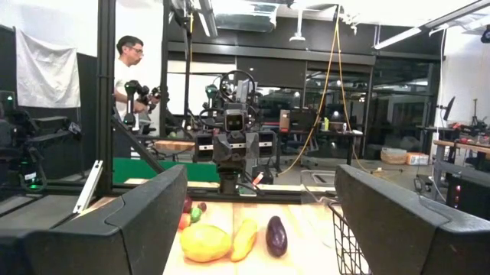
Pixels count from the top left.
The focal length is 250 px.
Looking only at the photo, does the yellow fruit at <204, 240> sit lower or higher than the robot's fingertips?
lower
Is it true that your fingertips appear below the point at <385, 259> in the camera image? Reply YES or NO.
NO
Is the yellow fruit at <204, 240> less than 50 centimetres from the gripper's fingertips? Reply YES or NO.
YES
